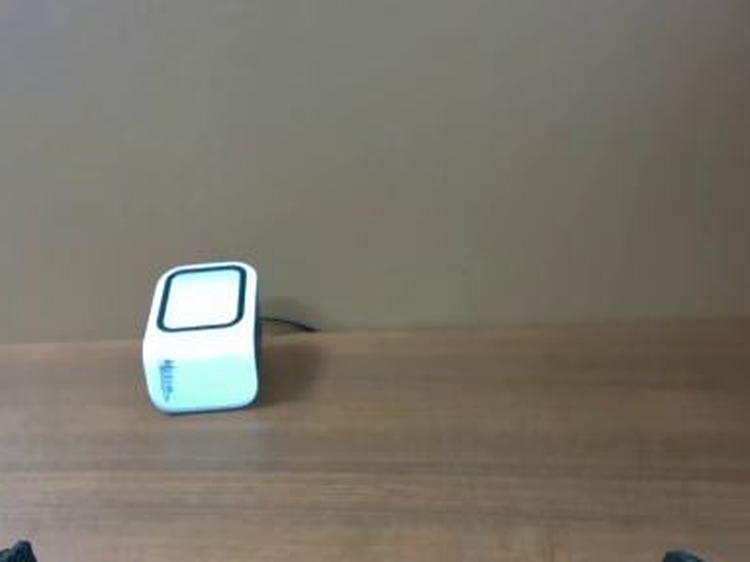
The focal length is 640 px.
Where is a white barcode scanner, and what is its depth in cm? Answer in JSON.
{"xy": [202, 337], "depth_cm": 50.5}
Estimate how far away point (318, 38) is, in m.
0.527
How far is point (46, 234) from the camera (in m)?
0.628
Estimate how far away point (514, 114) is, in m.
0.539
